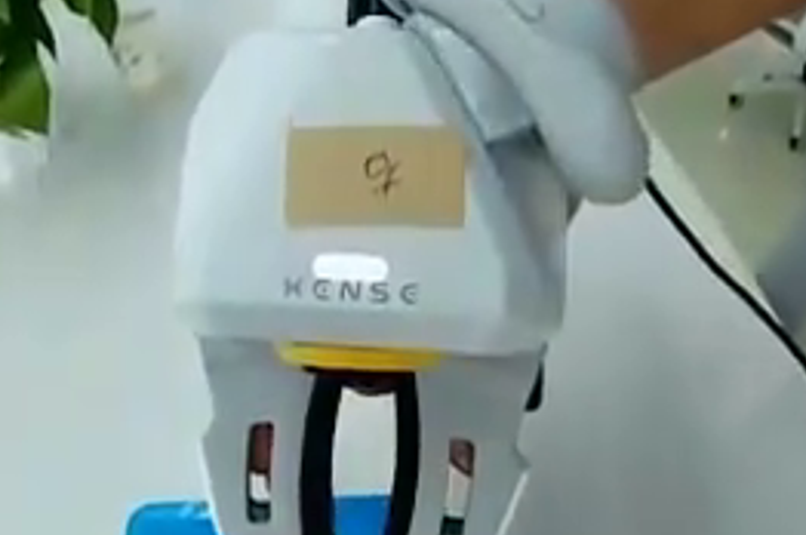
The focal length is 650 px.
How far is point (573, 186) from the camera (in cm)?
9.8
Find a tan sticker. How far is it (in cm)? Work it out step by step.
Location: (355, 173)
Edges: (288, 175), (463, 178)
Size in the image = sqrt((463 - 288)**2 + (178 - 175)**2) = 175 px
Actual size ~ 2.5 cm
Distance from the camera = focal length * actual size / size in the image = 650 * 2.5 / 175 = 9.3 cm
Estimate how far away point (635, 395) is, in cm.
31.1
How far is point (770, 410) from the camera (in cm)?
28.8
